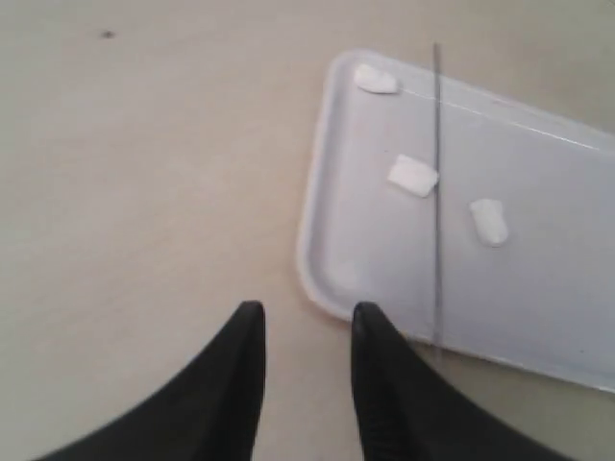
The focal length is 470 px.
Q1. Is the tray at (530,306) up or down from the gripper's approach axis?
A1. down

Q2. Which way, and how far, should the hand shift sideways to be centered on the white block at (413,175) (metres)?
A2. 0.067 metres to the right

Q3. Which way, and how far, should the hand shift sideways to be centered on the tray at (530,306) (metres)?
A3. 0.131 metres to the right

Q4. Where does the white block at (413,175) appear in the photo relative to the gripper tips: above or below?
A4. above

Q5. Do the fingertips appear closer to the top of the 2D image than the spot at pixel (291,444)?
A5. yes

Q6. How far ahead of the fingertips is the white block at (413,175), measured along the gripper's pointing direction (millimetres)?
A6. 189 millimetres

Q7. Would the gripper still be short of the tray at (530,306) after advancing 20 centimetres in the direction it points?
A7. no

